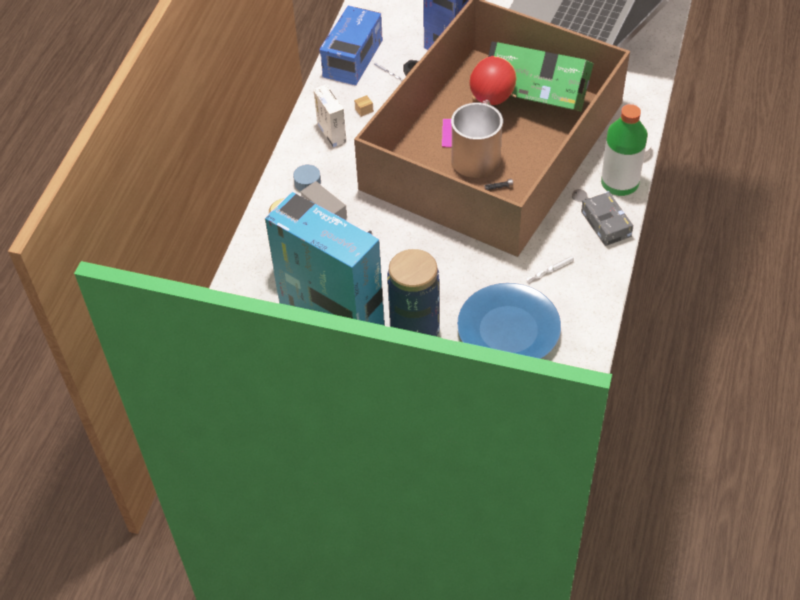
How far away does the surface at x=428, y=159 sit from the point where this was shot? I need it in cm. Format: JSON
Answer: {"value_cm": 214}
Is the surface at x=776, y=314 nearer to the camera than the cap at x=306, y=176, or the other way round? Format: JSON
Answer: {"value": "cap at x=306, y=176"}
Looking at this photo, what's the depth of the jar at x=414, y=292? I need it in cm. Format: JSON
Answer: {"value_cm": 180}
